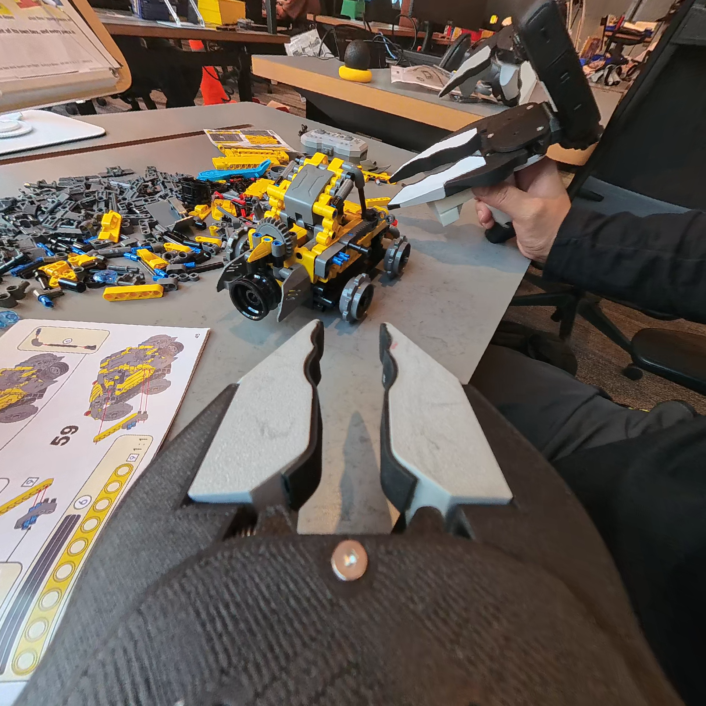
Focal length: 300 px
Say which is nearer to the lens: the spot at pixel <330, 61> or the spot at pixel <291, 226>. spot at pixel <291, 226>
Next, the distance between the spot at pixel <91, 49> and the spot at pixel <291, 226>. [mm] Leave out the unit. 486
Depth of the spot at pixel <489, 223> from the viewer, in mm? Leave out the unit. 355
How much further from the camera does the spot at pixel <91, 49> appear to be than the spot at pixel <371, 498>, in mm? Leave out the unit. 256
